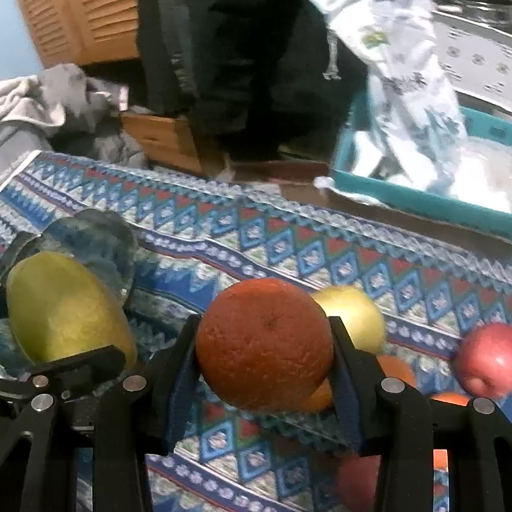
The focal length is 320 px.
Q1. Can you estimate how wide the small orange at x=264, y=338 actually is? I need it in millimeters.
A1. 44 mm.

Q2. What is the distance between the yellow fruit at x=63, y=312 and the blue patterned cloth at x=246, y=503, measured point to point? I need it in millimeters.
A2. 215 mm.

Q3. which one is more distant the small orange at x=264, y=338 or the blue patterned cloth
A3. The blue patterned cloth.

